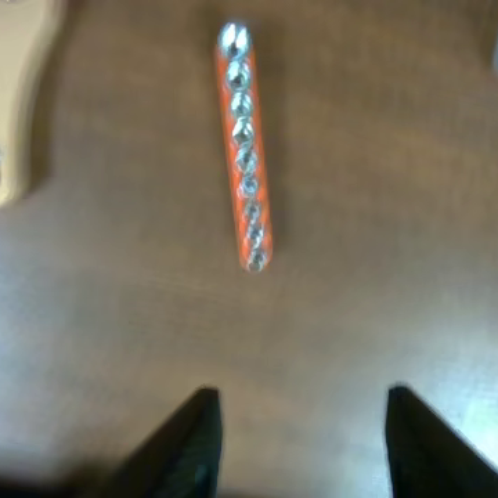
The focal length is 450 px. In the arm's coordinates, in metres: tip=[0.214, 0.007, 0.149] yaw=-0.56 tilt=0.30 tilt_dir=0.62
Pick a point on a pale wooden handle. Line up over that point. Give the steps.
Pale wooden handle: at (15, 25)
Spot straight below the gripper: (272, 259)
Error right in the image ≈ -0.118 m
Error up in the image ≈ 0.115 m
Image right, in the arm's axes = (cos(yaw), sin(yaw)) = (cos(-0.56), sin(-0.56)) = (0.847, -0.531)
Image up, in the arm's axes = (-sin(yaw), cos(yaw)) = (0.531, 0.847)
Move = error right × image right + error up × image up = -0.118 × (0.847, -0.531) + 0.115 × (0.531, 0.847) = (-0.039, 0.160) m
Goal = tip + move = (0.214, 0.007) + (-0.039, 0.160) = (0.175, 0.167) m
Distance to move = √((-0.039)² + 0.160²) = 0.165 m
Lined up to begin with (within 0.02 m)? 0.165 ≥ 0.02, so no
